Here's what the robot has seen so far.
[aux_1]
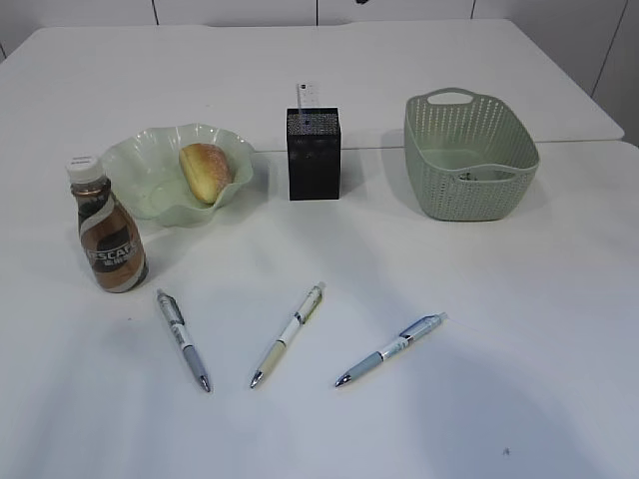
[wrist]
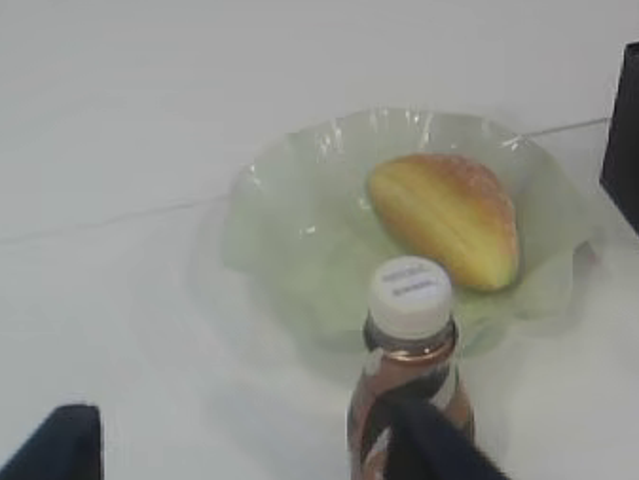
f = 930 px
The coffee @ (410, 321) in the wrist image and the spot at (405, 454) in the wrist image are 25 cm apart.
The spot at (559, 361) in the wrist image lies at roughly 54 cm from the camera.
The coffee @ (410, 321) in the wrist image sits 36 cm from the camera.
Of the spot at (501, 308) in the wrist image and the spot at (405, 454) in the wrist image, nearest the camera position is the spot at (405, 454) in the wrist image.
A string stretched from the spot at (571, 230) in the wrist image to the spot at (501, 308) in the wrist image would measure 6 cm.
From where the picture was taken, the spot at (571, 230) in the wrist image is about 55 cm away.
